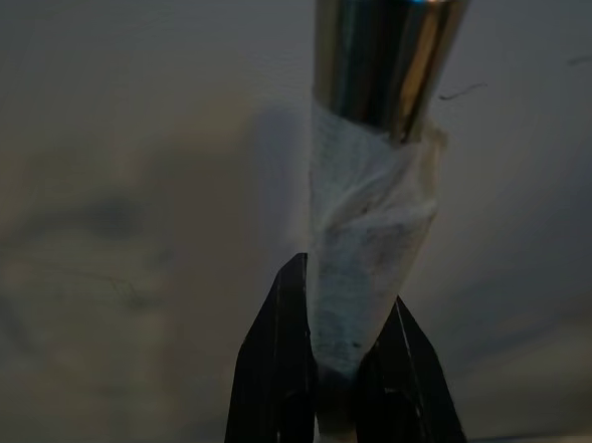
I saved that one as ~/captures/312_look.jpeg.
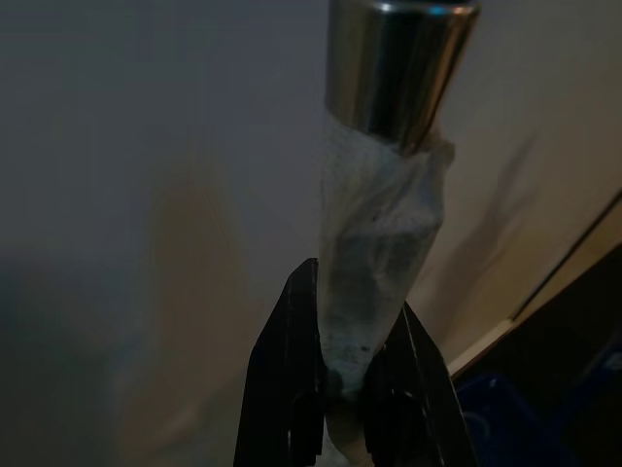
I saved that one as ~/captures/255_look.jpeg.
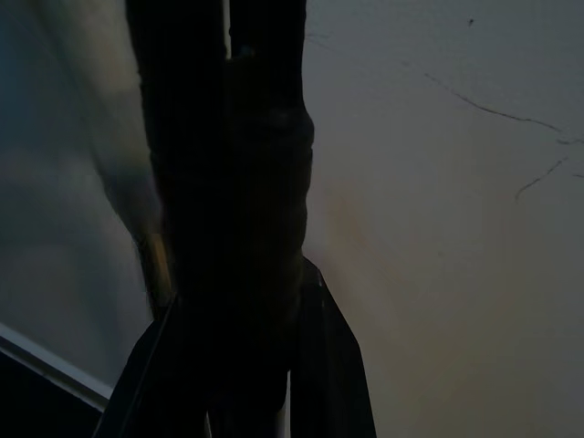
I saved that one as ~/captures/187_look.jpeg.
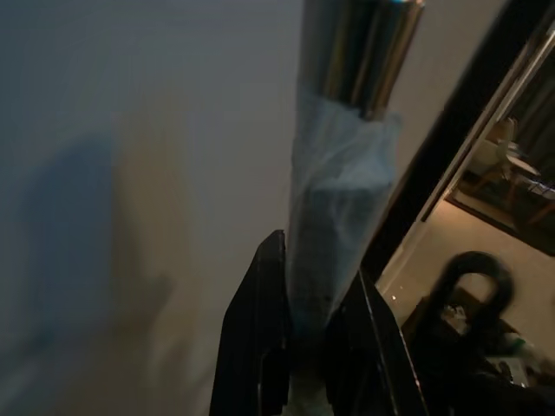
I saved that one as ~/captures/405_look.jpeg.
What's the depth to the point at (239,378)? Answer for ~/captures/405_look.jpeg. 6.1 cm.
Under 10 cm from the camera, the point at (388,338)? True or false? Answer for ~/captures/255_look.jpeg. True.
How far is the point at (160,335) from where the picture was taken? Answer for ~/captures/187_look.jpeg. 7.1 cm.
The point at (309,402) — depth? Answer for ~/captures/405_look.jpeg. 8.0 cm.
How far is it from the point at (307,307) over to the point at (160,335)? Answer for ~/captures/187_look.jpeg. 2.9 cm.
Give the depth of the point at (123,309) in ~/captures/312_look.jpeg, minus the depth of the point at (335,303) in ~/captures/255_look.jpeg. 16.1 cm.
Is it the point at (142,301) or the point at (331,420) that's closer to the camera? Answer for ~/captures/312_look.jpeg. The point at (331,420).
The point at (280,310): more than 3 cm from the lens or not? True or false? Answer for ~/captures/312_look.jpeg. True.
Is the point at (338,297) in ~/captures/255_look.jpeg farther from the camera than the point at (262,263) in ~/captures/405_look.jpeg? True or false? False.
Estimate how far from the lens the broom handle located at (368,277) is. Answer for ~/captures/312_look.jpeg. 6.0 cm.
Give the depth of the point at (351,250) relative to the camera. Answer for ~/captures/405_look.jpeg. 6.1 cm.
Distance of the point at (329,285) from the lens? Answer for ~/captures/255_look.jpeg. 6.1 cm.
